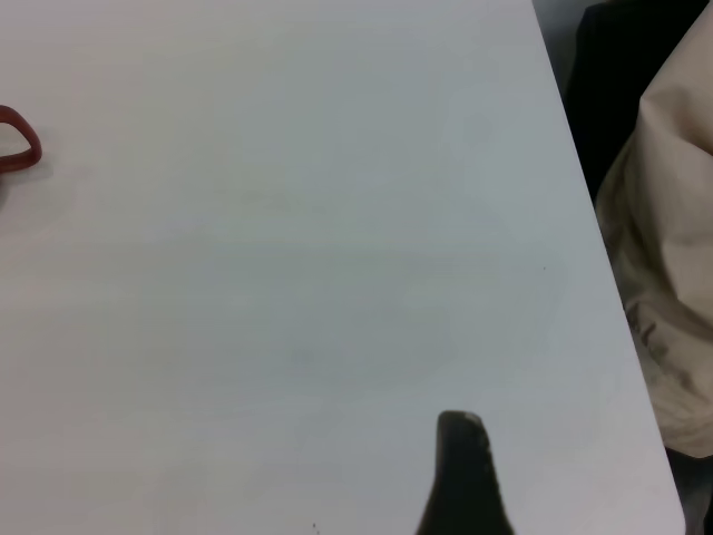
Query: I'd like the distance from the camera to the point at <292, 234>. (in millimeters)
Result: 547mm
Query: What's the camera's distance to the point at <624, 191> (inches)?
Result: 29.8in
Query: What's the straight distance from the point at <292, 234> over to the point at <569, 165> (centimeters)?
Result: 26.3cm
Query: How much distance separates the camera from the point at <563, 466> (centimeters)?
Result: 48.1cm
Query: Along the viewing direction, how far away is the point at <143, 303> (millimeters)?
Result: 504mm
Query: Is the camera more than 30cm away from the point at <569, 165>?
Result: yes
